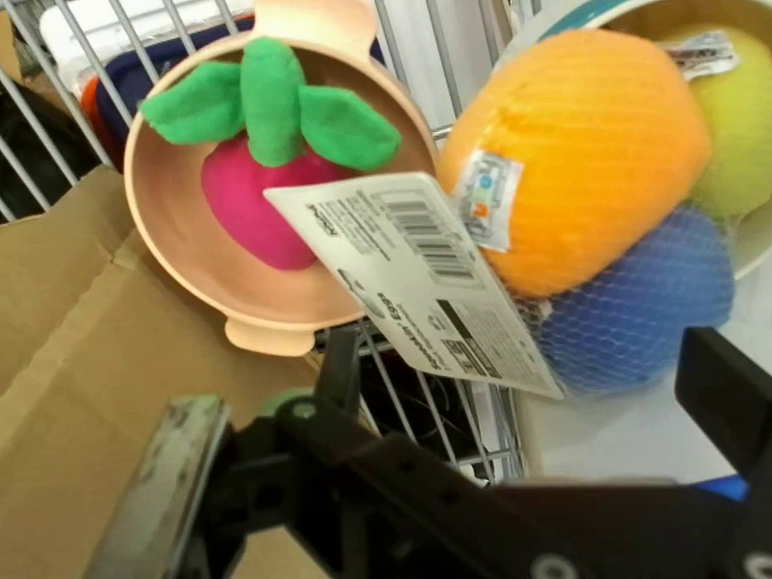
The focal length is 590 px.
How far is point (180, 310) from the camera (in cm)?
25.5
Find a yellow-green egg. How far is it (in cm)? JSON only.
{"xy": [745, 121], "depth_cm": 19.9}
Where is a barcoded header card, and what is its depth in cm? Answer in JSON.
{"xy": [417, 282], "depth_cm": 18.9}
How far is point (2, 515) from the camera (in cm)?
16.6
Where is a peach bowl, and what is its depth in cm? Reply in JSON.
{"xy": [167, 193], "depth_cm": 23.1}
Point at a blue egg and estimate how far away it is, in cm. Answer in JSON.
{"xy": [634, 305], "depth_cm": 18.7}
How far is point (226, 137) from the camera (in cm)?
21.3
